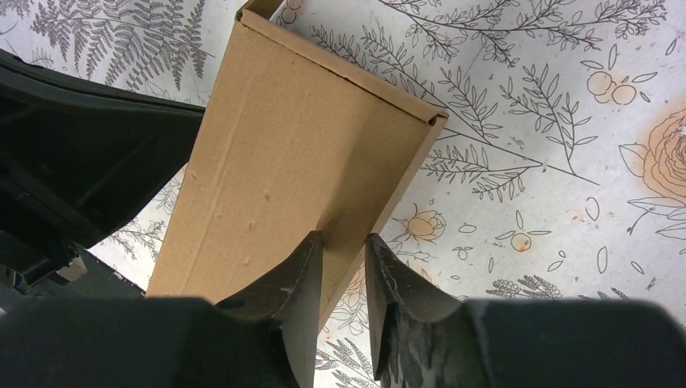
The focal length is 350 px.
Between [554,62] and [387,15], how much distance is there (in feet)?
0.260

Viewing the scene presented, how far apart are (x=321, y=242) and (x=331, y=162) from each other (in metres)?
0.032

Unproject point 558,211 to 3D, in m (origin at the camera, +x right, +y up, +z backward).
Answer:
(0.099, -0.006, -0.162)

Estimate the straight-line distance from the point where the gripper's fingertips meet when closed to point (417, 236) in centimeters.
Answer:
5.4

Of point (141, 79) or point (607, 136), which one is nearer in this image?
point (607, 136)

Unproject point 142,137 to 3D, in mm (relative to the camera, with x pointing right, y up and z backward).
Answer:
(-94, 28, -161)

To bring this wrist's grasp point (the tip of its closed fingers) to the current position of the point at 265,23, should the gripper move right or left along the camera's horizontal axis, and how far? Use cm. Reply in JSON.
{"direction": "left", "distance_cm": 3.1}

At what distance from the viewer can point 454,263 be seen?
18.3 centimetres

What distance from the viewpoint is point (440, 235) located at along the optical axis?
0.183 meters

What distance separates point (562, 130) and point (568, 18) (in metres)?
0.047

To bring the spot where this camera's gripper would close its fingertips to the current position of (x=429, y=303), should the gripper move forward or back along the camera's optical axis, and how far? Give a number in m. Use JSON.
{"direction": "back", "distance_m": 0.074}

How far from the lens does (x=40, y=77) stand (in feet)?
0.440

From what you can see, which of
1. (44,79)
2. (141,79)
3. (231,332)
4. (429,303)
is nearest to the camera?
(231,332)

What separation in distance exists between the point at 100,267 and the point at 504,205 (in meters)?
0.304

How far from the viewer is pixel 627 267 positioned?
15.7cm

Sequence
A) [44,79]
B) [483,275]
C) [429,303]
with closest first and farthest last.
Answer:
[429,303]
[44,79]
[483,275]

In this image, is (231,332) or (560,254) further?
(560,254)

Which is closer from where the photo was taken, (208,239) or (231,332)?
(231,332)

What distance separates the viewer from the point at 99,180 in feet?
0.499

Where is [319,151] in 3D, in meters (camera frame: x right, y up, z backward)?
(-0.011, 0.019, -0.143)

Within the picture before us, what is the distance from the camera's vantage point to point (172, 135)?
173 millimetres

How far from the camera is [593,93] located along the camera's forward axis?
148 millimetres

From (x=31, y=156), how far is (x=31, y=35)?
19.8cm

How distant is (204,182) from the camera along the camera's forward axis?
16.7cm

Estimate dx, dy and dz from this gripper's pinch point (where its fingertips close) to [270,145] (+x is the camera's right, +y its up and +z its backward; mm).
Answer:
(-32, 41, -1)

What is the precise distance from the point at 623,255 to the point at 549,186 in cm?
4.4

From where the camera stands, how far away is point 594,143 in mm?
151
